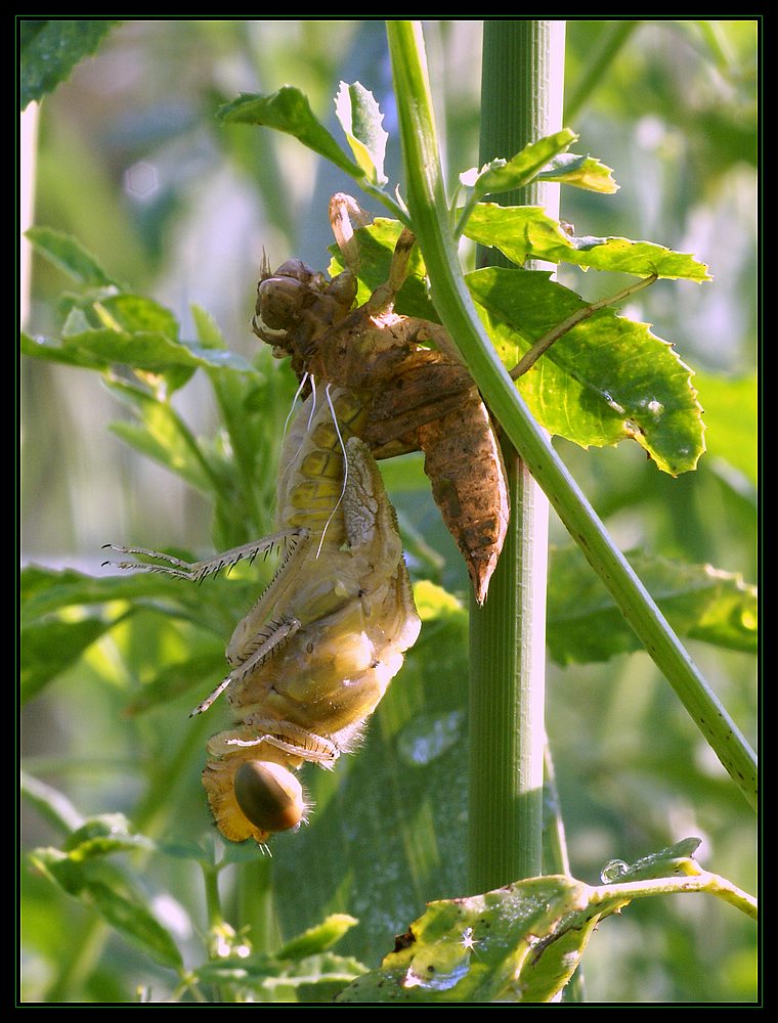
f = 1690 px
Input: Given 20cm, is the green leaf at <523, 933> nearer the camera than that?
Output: yes
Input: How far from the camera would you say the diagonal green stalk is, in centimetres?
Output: 9.3cm
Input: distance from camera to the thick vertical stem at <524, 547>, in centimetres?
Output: 10.3cm
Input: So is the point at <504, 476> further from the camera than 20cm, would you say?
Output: no
